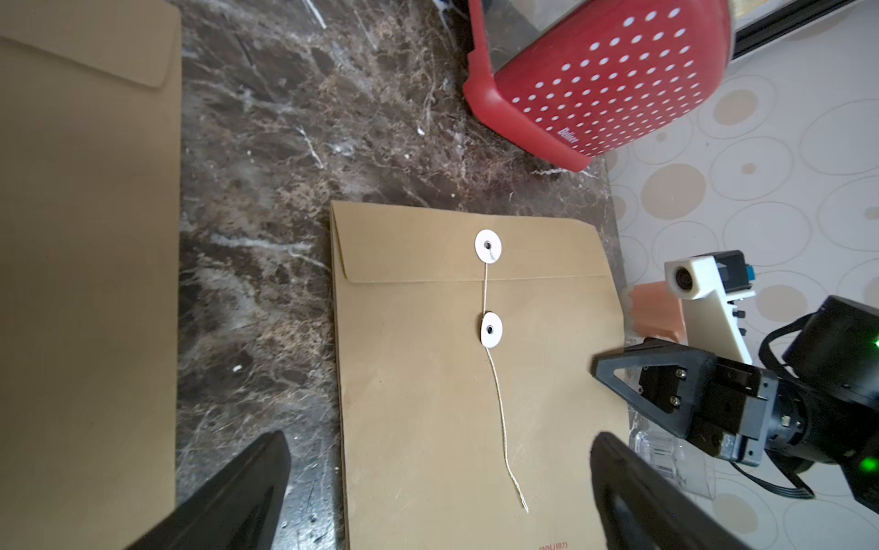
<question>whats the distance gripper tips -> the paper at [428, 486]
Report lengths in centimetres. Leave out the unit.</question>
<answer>11.5</answer>
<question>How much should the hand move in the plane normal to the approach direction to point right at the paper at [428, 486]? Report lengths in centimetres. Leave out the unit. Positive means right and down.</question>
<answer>[-0.4, 10.4]</answer>
